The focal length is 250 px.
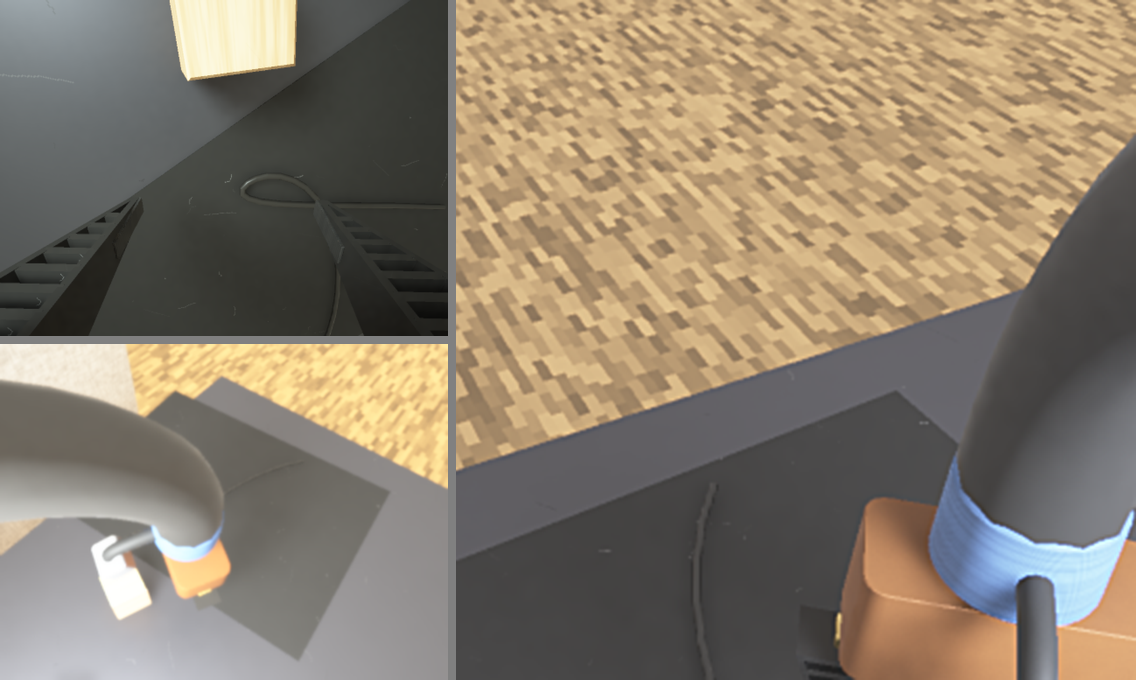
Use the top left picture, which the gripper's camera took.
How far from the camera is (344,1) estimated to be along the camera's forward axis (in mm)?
142

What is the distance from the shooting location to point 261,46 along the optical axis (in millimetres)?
100

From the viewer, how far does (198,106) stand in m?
0.151

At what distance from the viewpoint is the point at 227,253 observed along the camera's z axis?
208 mm

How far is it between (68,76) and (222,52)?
3.38 inches

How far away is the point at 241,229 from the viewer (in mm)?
200

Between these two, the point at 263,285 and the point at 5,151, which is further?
the point at 263,285

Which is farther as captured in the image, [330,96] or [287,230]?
[287,230]

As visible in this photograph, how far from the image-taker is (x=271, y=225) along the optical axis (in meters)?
0.204

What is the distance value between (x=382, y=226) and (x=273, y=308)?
132 mm

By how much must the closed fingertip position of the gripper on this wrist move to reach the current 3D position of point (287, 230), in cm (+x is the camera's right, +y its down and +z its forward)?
(5.1, 3.4, 8.6)

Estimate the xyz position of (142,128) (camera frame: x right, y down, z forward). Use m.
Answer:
(-0.048, -0.024, 0.150)

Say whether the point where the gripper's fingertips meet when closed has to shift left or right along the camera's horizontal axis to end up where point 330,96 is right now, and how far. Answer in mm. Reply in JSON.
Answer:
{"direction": "right", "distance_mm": 67}

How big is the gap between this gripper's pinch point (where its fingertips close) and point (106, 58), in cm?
9.8

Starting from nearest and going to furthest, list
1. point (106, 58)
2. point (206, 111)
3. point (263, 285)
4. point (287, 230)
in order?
1. point (106, 58)
2. point (206, 111)
3. point (287, 230)
4. point (263, 285)

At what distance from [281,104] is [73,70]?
0.386ft

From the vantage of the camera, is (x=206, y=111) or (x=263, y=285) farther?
(x=263, y=285)

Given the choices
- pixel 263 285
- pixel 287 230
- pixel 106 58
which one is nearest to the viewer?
pixel 106 58

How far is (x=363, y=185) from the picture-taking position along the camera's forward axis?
0.206 meters

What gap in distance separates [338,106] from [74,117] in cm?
16.3

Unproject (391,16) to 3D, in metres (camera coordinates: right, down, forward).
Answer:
(0.100, -0.090, 0.150)

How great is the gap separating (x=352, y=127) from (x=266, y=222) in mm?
95

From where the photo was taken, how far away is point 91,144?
14.8cm

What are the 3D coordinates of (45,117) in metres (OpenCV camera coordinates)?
(-0.096, -0.027, 0.137)

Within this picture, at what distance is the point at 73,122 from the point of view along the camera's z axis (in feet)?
0.461

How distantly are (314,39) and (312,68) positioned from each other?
0.016m

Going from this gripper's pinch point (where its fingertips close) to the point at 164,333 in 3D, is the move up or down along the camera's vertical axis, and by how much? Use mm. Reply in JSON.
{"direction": "down", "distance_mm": 137}
